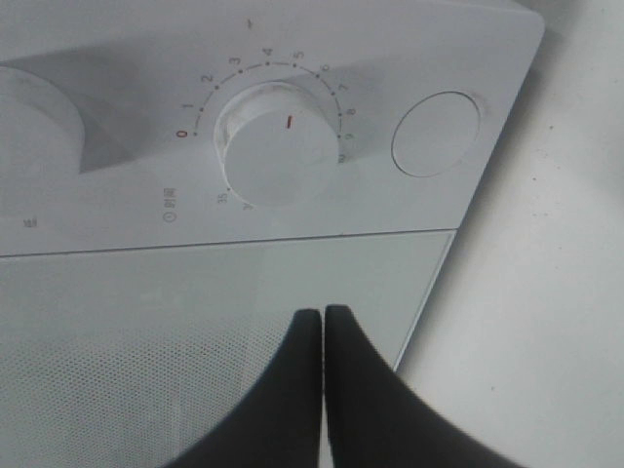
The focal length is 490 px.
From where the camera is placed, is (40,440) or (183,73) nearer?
(183,73)

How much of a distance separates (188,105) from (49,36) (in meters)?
0.04

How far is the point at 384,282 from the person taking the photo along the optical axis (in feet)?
0.72

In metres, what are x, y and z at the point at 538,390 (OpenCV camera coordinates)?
(0.085, 0.065, 0.185)

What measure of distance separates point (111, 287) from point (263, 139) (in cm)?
8.2

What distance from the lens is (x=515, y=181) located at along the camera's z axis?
199mm

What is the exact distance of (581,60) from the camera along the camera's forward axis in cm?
17.1

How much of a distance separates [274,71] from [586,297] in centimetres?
12.8

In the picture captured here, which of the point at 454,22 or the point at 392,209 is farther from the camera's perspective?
the point at 392,209

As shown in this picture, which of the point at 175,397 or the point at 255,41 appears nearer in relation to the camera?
the point at 255,41

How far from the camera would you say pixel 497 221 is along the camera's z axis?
208 mm

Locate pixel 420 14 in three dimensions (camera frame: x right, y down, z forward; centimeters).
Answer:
(3.3, -6.1, 14.8)

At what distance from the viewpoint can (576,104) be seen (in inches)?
6.80

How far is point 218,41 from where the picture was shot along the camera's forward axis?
134 millimetres

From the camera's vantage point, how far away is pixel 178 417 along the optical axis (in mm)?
229

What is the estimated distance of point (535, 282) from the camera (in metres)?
0.19

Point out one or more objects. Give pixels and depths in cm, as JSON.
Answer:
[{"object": "round button", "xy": [436, 133], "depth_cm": 17.5}, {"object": "timer knob", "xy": [278, 141], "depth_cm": 14.0}]
